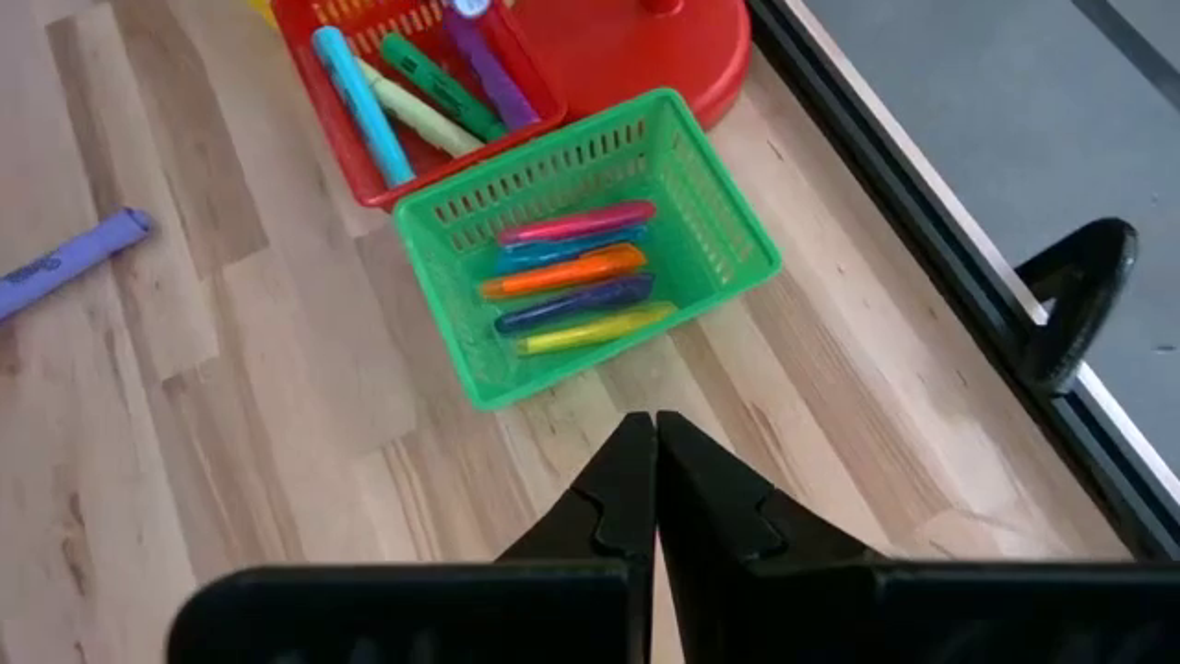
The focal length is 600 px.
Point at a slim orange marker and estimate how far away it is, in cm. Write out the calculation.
Location: (616, 259)
Edge pixels: (483, 296), (643, 253)
Apparent size = sqrt((643 - 483)**2 + (296 - 253)**2) = 166 px
True size ~ 8.9 cm
Distance = focal length * true size / apparent size = 600 * 8.9 / 166 = 32.2 cm
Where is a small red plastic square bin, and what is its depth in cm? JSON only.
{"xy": [375, 194], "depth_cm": 30.9}
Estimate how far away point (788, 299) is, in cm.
32.4
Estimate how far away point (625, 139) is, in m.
0.313
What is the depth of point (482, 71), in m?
0.345
